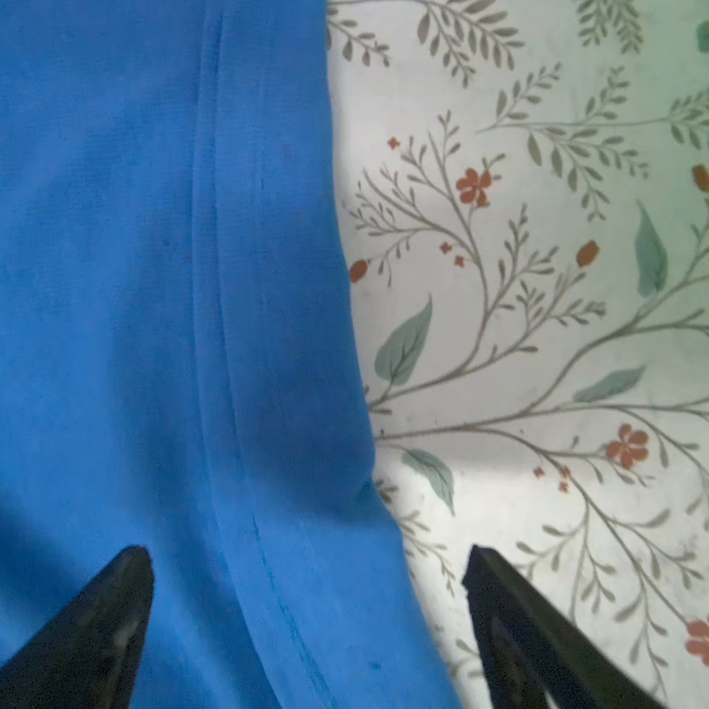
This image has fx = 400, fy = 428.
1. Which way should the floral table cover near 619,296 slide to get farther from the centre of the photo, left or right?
Right.
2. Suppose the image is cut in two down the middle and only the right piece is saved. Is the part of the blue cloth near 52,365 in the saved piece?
No.
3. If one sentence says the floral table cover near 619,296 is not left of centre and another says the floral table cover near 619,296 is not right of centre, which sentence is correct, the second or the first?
The first.
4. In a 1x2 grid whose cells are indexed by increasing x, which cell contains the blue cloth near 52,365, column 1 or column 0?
Column 0.
